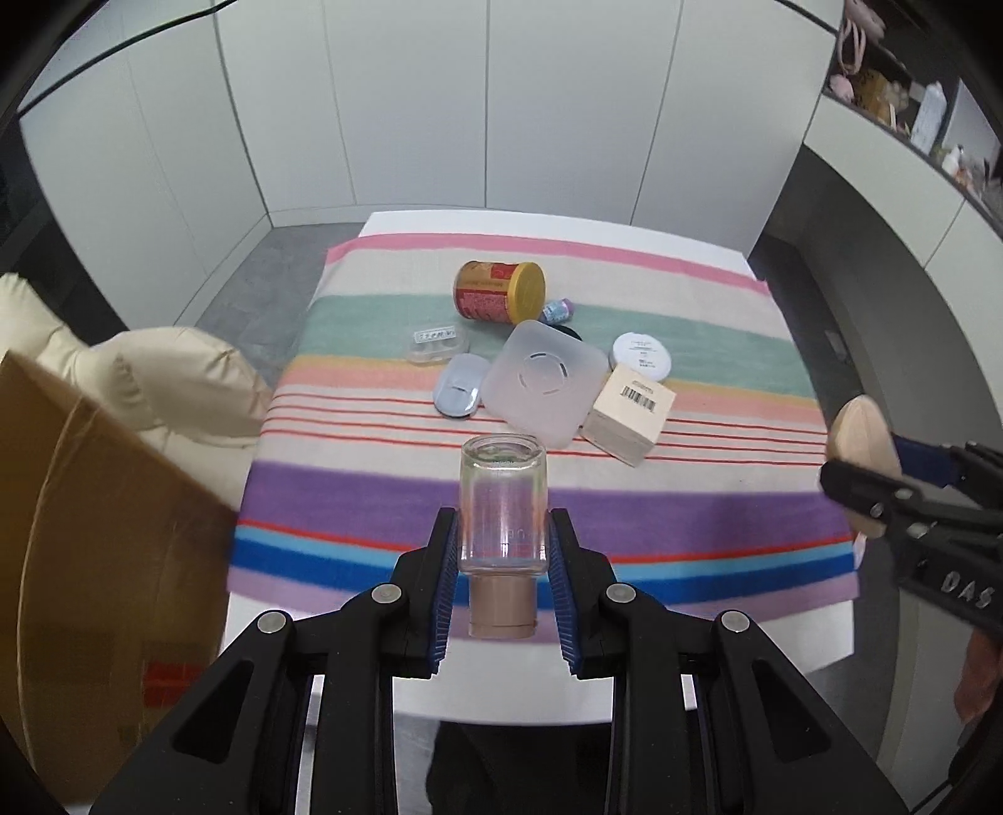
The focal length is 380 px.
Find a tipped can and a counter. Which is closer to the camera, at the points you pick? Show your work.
Tipped can: pixel (499, 293), depth ~ 29.4 cm
Counter: pixel (501, 689), depth ~ 20.5 cm
Depths: 20.5 < 29.4
Answer: counter
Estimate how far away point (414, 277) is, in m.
0.382
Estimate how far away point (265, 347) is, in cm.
92.4
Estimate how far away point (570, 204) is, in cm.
104.2
